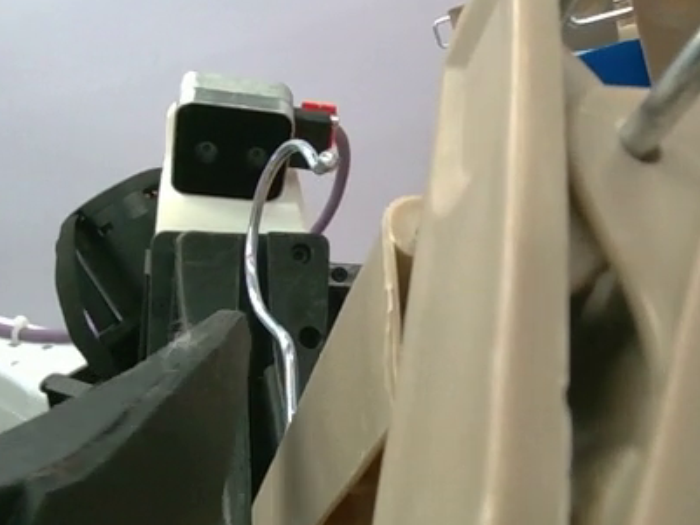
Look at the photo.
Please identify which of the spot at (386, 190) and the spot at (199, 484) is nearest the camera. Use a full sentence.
Out of the spot at (386, 190) and the spot at (199, 484), closest to the camera is the spot at (199, 484).

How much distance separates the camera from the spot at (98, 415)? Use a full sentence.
The photo places the spot at (98, 415) at a depth of 85 mm.

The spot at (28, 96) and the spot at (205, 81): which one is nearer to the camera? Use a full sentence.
Looking at the spot at (28, 96) and the spot at (205, 81), the camera sits closer to the spot at (205, 81).

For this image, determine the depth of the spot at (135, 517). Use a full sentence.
The estimated depth of the spot at (135, 517) from the camera is 70 mm.

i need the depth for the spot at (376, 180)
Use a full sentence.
The photo places the spot at (376, 180) at a depth of 744 mm.

